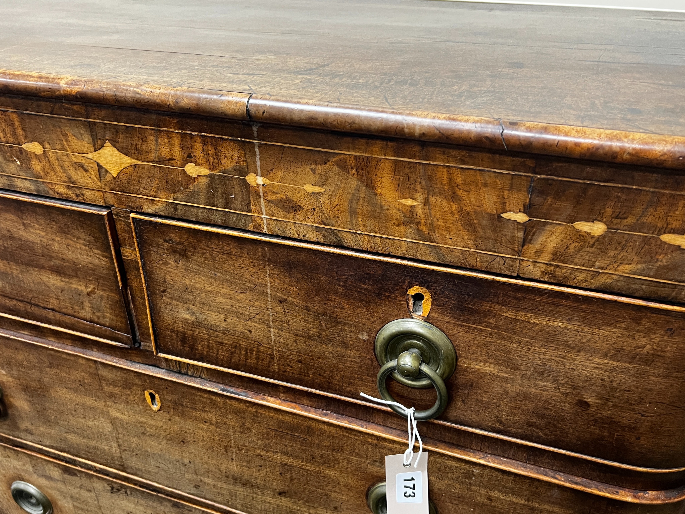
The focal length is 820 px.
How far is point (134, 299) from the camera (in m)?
0.621
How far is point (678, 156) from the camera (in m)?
0.443
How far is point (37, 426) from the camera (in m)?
0.732
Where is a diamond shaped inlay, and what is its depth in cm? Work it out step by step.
Position in the image: (111, 159)
Endpoints: (83, 153), (145, 163)
Span in the image = √((145 − 83)² + (163 − 153)²) = 63 px
Actual span ≈ 4.4 cm
Distance = focal length × actual span ÷ span in the image = 820 × 4.4 ÷ 63 = 57.3 cm
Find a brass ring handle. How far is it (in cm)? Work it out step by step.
Position in the image: (421, 371)
Endpoints: (381, 367), (446, 406)
Span in the image = √((446 − 381)² + (406 − 367)²) = 76 px
Actual span ≈ 5.1 cm
Distance = focal length × actual span ÷ span in the image = 820 × 5.1 ÷ 76 = 55.0 cm
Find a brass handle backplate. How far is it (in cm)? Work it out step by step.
Position in the image: (415, 360)
Endpoints: (396, 319), (440, 414)
Span in the image = √((440 − 396)² + (414 − 319)²) = 105 px
Actual span ≈ 7.0 cm
Distance = focal length × actual span ÷ span in the image = 820 × 7.0 ÷ 105 = 54.7 cm
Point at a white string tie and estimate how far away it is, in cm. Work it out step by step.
Position in the image: (409, 430)
Endpoints: (363, 393), (420, 458)
Span in the image = √((420 − 363)² + (458 − 393)²) = 86 px
Actual span ≈ 6.1 cm
Distance = focal length × actual span ÷ span in the image = 820 × 6.1 ÷ 86 = 58.2 cm
